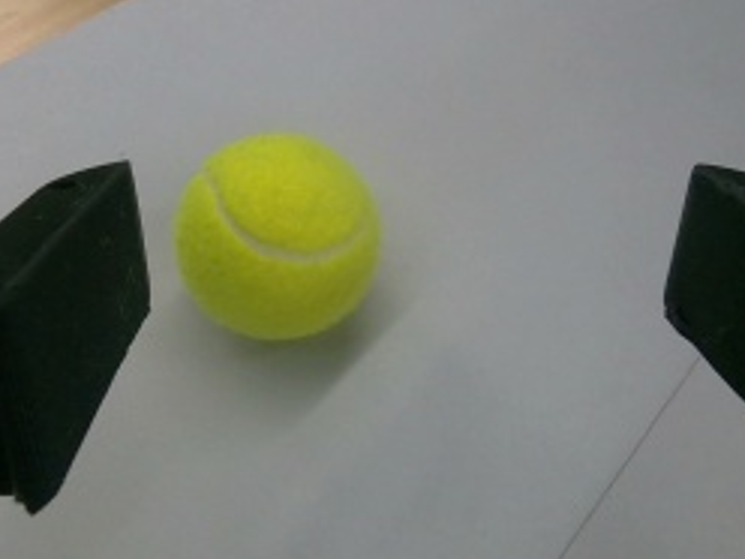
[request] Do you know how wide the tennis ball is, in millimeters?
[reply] 62
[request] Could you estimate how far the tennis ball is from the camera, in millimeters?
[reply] 183
